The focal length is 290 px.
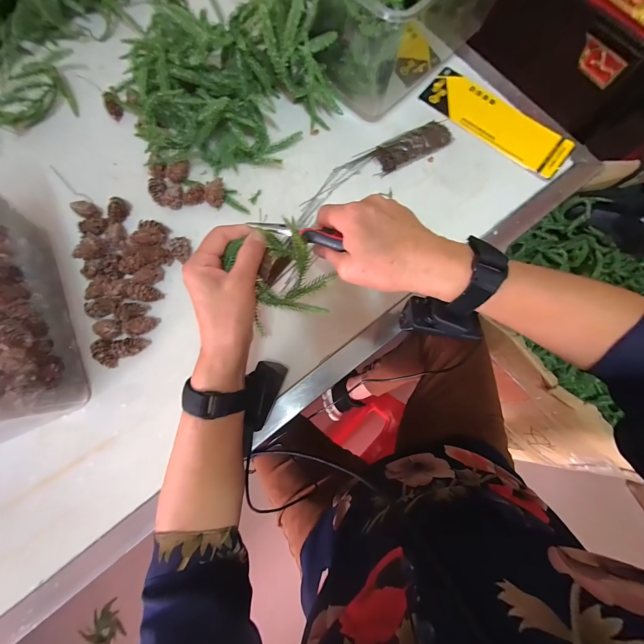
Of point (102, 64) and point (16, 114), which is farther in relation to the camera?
point (102, 64)

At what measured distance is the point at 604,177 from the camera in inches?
28.60

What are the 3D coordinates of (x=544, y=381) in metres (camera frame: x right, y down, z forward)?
(0.463, 0.124, 0.601)

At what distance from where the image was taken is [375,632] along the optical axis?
207 millimetres

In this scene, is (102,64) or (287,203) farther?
(102,64)

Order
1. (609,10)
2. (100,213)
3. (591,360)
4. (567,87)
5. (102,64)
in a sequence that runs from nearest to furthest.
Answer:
(591,360)
(100,213)
(102,64)
(609,10)
(567,87)

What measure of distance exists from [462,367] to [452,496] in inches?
10.93

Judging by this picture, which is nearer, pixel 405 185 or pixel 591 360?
pixel 591 360

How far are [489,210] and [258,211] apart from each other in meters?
0.316

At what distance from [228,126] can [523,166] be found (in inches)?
15.99

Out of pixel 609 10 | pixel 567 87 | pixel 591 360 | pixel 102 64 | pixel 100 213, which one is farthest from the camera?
pixel 567 87

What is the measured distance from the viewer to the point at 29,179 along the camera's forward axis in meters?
0.391

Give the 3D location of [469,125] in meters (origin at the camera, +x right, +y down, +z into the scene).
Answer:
(0.214, -0.285, 0.418)

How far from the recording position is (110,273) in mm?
352

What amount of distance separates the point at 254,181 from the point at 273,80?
0.151 m

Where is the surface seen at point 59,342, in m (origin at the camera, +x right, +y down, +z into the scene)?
(-0.301, 0.024, 0.331)

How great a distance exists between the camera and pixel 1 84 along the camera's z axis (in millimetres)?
416

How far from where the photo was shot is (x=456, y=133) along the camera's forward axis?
0.407 metres

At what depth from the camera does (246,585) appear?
29.3cm

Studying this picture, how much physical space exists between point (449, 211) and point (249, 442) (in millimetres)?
395

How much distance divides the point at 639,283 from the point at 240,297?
107.0 centimetres

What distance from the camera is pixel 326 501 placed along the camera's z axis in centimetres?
45.4

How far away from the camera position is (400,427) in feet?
1.870
